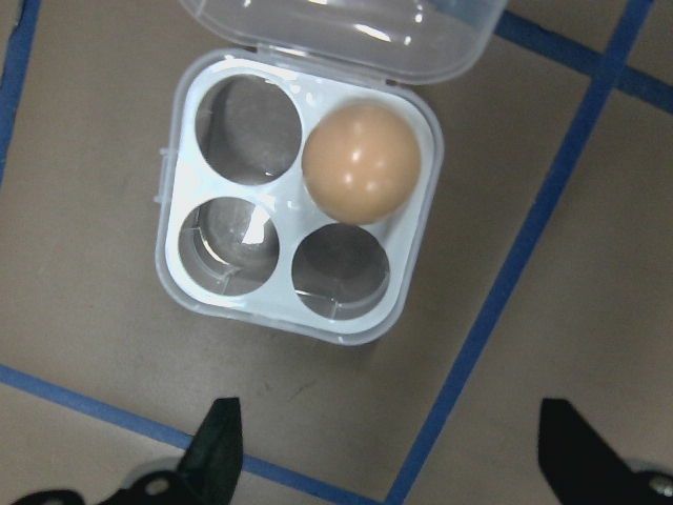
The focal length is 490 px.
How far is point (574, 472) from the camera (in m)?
0.12
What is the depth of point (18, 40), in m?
0.21
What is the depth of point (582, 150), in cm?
21.7
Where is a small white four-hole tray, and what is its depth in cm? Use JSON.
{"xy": [174, 210], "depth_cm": 19.4}
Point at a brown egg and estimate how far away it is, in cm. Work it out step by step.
Location: (361, 160)
Opposite edges: (311, 196), (412, 128)
Size in the image = √((412 − 311)² + (196 − 128)²) = 122 px
Actual size ≈ 4.1 cm
Distance from the camera = focal length × actual size ÷ size in the image = 490 × 4.1 ÷ 122 = 16.5 cm
